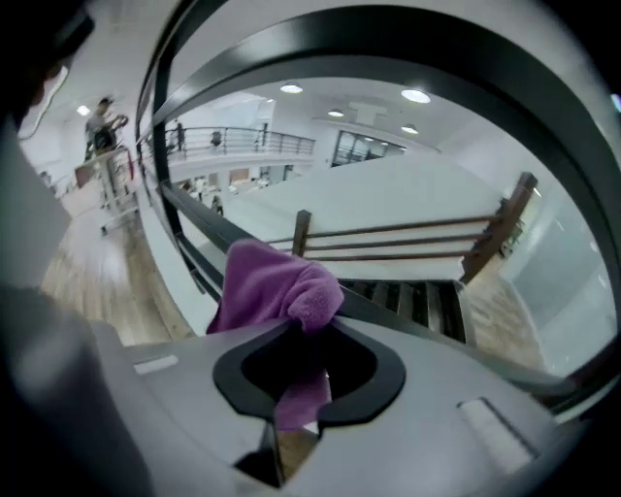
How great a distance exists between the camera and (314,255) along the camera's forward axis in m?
2.05

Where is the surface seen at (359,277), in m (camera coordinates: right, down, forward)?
(0.550, 0.413, 1.763)

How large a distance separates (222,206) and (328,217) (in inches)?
168.79

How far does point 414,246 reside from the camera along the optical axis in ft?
4.26

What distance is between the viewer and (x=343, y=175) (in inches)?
57.06

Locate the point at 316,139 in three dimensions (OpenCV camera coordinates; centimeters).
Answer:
(4.3, -511.4, 616.0)

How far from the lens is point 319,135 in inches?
236.63

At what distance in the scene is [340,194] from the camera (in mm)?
1552

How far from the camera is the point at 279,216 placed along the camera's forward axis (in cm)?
212.7

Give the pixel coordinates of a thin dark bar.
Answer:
(176, 220)

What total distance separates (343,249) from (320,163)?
6.45m

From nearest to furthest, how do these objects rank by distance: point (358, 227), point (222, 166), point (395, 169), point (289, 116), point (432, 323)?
point (432, 323)
point (395, 169)
point (358, 227)
point (222, 166)
point (289, 116)

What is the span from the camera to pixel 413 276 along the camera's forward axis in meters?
1.38

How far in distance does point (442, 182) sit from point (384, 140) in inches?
226.63

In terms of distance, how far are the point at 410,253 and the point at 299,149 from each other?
6.61 m

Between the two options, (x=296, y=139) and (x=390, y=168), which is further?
(x=296, y=139)

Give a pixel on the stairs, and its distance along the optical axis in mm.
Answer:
[416,302], 1211 mm

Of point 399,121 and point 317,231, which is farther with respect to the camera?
point 399,121

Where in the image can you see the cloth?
(277, 282)

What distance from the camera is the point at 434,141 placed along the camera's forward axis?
12.080 feet
